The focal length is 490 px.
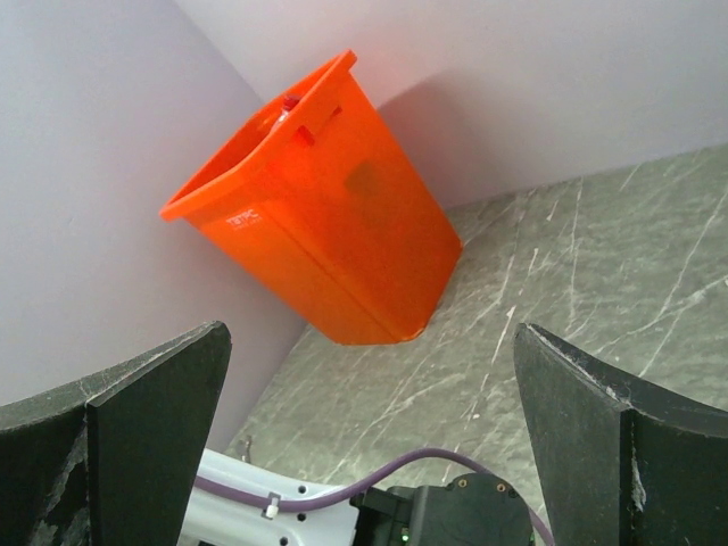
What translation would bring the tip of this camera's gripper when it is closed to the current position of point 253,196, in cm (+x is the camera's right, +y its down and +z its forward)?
(-14.2, -11.6, 48.5)

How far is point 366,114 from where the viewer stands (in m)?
0.740

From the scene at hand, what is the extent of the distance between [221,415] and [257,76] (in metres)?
0.688

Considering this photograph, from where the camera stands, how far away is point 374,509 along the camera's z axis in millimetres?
334

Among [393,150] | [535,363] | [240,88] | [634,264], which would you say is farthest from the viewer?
[240,88]

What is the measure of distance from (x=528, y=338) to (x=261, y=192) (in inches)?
21.24

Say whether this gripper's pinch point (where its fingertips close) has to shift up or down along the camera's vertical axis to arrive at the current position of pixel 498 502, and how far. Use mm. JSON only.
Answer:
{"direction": "down", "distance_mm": 107}

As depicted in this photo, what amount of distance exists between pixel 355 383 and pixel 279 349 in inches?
10.90

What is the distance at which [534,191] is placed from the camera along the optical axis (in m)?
0.857

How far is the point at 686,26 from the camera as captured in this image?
57.1cm

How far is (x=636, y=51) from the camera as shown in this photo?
2.041 ft

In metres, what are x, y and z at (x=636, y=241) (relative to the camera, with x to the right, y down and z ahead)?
(0.357, -0.041, 0.626)

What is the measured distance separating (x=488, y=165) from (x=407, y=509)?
69.2 cm

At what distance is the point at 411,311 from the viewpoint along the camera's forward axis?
0.774 m

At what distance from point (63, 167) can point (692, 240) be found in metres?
0.921

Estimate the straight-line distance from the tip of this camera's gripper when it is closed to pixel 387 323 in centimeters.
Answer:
62.7

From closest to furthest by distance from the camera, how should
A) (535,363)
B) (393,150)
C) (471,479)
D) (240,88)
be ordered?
(535,363) < (471,479) < (393,150) < (240,88)

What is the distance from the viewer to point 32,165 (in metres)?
0.787

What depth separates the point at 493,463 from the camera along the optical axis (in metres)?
0.540

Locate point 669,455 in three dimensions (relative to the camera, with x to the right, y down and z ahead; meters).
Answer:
(0.041, 0.025, 0.064)

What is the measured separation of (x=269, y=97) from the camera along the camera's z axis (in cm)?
106.5

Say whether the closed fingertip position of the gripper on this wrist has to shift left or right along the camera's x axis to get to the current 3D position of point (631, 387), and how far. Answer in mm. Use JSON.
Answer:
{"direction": "right", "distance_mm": 47}

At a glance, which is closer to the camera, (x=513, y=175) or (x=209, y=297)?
(x=513, y=175)

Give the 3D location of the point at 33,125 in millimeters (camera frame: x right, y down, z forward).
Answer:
(-517, -231, 793)

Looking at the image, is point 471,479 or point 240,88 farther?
point 240,88

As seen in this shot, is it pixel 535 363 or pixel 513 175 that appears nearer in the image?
pixel 535 363

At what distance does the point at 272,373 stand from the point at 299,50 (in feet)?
2.071
